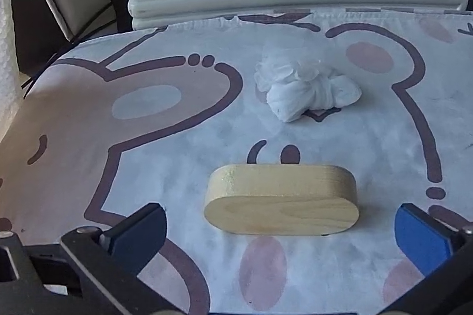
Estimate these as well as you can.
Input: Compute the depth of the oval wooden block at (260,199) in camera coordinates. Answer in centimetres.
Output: 21.3 cm
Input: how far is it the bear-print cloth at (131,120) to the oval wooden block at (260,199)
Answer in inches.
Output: 6.4 in
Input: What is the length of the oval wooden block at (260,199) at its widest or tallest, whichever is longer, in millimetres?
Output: 87 mm
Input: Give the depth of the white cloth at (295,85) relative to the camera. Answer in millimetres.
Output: 294 mm
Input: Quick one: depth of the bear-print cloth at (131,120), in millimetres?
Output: 317 mm
